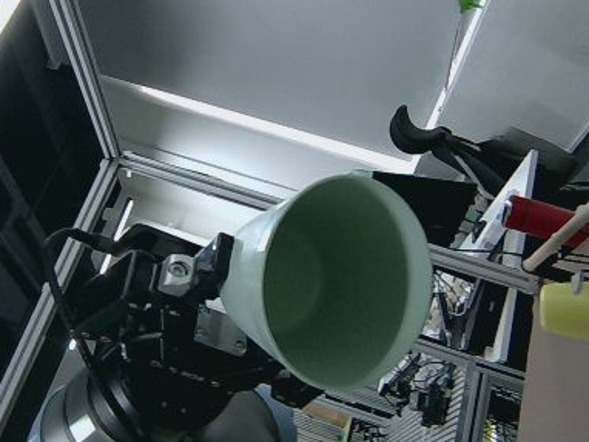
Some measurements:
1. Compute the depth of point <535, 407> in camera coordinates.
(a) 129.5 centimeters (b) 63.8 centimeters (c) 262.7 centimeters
a
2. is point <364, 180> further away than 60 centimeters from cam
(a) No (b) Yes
a
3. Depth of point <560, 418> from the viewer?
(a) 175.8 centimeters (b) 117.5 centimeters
b
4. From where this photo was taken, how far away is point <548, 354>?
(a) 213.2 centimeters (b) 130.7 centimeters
b
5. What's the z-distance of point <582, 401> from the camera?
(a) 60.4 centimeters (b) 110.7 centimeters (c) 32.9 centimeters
b
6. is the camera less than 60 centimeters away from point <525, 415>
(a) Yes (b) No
b
